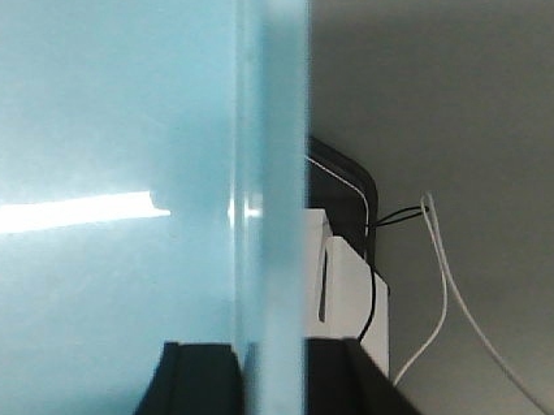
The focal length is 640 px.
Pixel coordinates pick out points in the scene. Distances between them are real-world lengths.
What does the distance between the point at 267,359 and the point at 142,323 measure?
0.10 meters

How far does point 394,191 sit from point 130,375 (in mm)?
864

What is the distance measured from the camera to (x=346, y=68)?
1.01m

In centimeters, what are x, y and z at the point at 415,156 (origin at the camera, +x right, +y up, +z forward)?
(21.5, 7.9, 101.1)

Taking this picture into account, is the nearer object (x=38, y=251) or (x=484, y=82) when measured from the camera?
(x=38, y=251)

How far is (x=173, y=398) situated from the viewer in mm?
94

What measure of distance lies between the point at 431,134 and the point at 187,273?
87.9 centimetres

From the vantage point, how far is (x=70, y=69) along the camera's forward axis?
167 mm

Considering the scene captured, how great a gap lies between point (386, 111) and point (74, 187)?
0.88m

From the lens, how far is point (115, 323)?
175mm

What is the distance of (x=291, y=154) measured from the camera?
0.09 m

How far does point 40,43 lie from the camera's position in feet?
0.54

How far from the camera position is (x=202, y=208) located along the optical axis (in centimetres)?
17.9

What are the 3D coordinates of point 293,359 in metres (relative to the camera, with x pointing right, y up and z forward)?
(0.002, -0.019, 0.081)

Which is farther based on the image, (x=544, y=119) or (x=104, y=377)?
(x=544, y=119)

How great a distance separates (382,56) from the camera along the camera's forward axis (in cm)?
99.4

